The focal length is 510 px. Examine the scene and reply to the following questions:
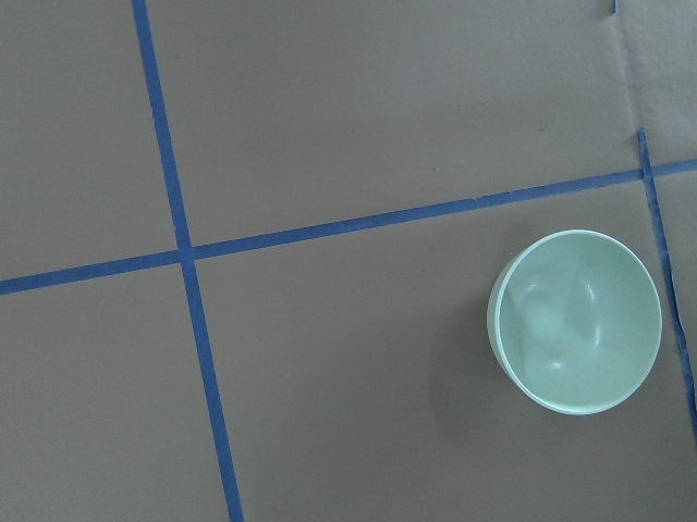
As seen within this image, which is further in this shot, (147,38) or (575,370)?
(575,370)

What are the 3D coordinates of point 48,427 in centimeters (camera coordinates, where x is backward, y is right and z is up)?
(-35.7, -21.3, -11.6)

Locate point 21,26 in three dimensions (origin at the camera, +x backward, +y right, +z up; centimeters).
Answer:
(-36.6, -23.9, 17.3)

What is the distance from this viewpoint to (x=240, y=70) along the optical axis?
391mm

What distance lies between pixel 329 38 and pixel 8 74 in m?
0.238

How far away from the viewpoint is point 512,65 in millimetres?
430

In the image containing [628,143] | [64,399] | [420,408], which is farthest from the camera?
[628,143]

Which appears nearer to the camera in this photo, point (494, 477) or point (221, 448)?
point (221, 448)

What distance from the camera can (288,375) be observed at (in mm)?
387

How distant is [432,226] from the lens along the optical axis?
412 mm

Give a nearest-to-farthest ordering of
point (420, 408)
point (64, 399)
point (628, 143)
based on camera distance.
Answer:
point (64, 399), point (420, 408), point (628, 143)

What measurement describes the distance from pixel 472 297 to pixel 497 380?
0.071 metres

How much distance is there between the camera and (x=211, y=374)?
37.8 cm

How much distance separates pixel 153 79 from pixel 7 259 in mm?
167

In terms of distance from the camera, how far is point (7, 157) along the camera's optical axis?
1.183 ft

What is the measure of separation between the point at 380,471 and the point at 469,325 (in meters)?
0.135

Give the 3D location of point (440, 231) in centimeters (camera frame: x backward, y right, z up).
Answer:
(-41.3, 7.5, 2.7)

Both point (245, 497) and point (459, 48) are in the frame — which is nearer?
point (245, 497)

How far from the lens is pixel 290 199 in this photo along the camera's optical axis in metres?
0.393

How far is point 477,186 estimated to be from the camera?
42.0 centimetres

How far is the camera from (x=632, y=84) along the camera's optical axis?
450 mm

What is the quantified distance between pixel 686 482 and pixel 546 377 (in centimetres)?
17.4

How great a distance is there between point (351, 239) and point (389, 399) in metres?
0.130
